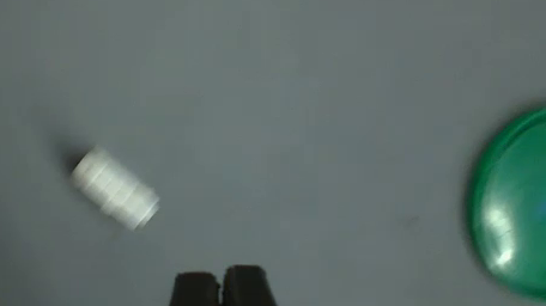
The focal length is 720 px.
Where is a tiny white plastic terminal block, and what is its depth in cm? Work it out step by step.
Pixel: (108, 184)
Opposite edges: (80, 162), (149, 218)
Span in pixels = √((149 - 80)² + (218 - 162)²) = 89 px
Actual span ≈ 3.0 cm
Depth = focal length × actual span / span in pixels = 720 × 3.0 / 89 = 24.3 cm
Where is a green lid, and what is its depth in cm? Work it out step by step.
Pixel: (517, 196)
Opposite edges: (518, 118), (518, 291)
Span in pixels = 291 - 118 = 173 px
Actual span ≈ 7.5 cm
Depth = focal length × actual span / span in pixels = 720 × 7.5 / 173 = 31.2 cm
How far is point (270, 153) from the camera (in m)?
0.28
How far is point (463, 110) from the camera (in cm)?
30.1
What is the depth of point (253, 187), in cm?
27.7
